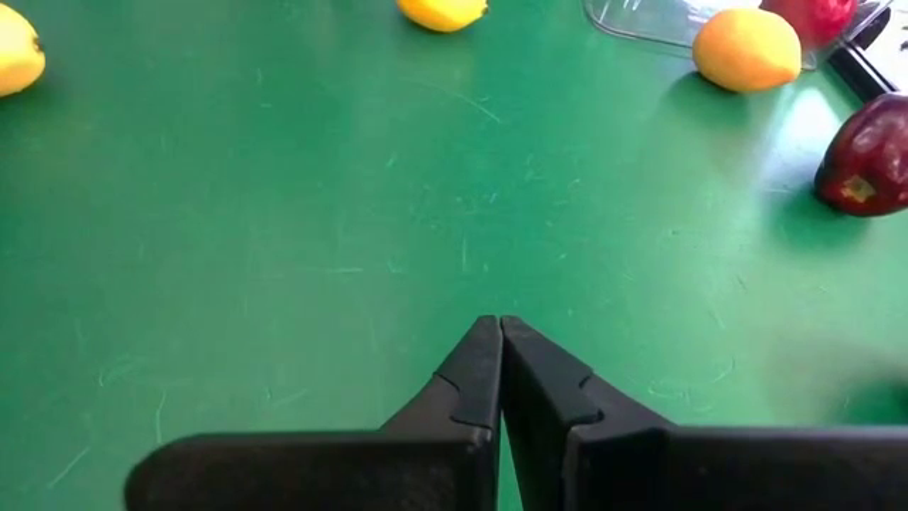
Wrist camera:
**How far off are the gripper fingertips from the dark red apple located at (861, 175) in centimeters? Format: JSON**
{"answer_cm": 30.2}

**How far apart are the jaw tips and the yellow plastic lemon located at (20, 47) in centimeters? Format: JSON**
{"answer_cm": 28.2}

